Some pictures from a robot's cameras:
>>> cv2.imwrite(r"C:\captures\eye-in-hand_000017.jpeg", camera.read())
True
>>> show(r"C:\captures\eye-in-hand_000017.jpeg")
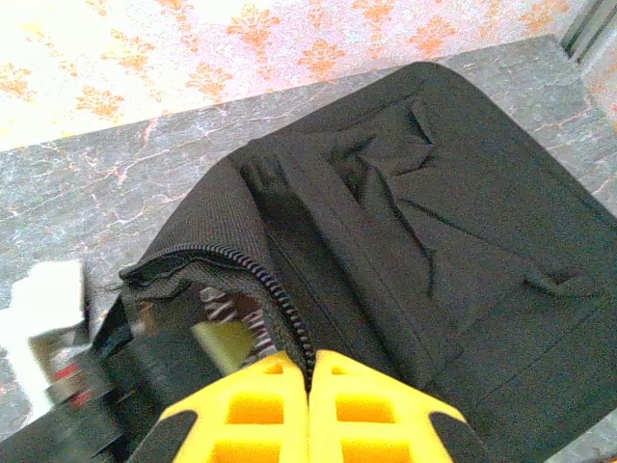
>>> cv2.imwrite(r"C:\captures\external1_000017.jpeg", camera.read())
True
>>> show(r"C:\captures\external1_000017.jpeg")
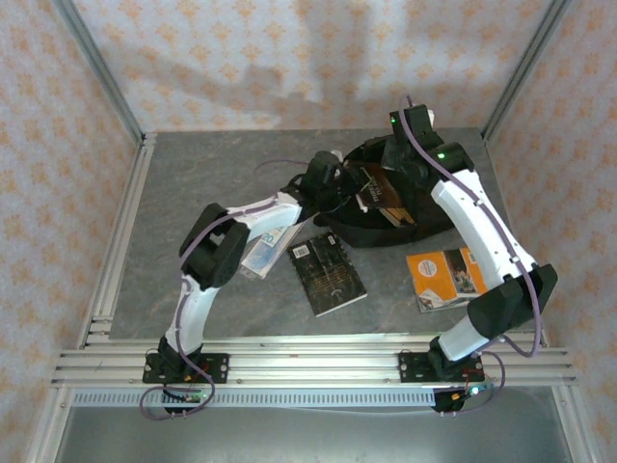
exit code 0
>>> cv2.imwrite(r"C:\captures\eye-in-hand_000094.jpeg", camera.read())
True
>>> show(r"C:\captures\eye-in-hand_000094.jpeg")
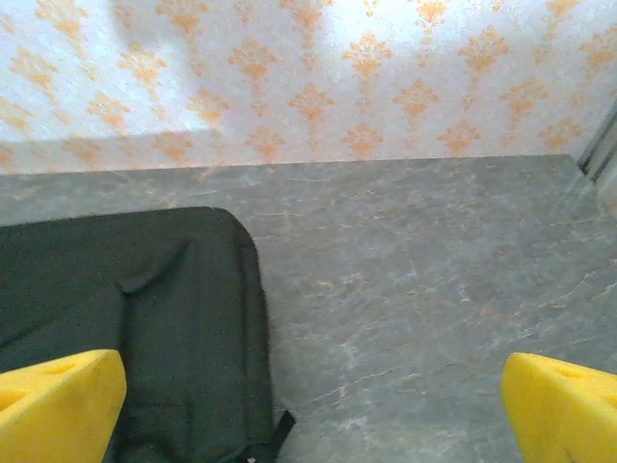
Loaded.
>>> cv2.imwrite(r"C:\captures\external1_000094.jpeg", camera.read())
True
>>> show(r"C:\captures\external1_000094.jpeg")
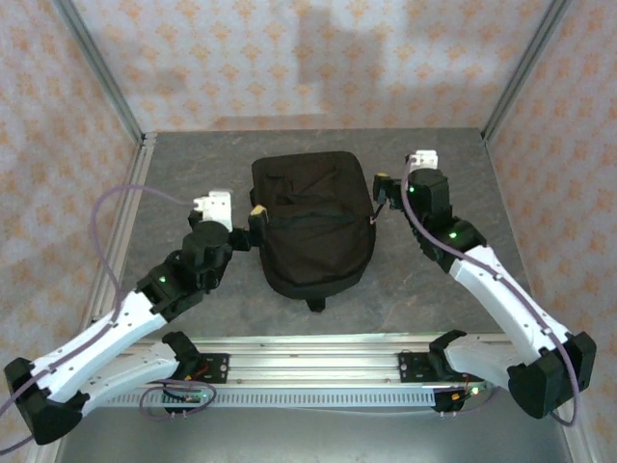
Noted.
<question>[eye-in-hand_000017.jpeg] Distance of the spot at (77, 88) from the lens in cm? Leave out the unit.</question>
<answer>44.7</answer>
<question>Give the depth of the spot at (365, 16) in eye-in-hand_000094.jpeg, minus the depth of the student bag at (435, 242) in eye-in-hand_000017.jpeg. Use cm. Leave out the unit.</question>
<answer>5.8</answer>
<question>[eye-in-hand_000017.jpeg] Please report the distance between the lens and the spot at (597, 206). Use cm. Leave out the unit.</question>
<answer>38.5</answer>
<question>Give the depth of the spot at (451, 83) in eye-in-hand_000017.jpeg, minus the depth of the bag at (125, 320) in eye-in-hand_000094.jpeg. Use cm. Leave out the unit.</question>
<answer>17.7</answer>
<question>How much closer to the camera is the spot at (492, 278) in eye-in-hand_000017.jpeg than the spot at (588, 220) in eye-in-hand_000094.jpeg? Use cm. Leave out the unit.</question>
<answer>12.4</answer>
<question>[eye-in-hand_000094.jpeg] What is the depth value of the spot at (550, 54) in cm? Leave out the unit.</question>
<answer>45.7</answer>
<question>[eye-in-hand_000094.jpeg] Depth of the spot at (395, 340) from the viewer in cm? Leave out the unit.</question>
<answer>38.6</answer>
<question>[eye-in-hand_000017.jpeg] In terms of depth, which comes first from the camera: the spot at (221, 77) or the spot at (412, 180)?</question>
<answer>spot at (412, 180)</answer>
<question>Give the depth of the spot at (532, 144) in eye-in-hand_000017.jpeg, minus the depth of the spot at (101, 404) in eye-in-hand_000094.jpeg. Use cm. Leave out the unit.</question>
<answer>33.3</answer>
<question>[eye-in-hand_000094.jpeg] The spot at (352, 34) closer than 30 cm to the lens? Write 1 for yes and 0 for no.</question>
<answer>0</answer>
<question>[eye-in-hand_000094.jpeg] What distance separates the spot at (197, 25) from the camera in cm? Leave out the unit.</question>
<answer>44.2</answer>
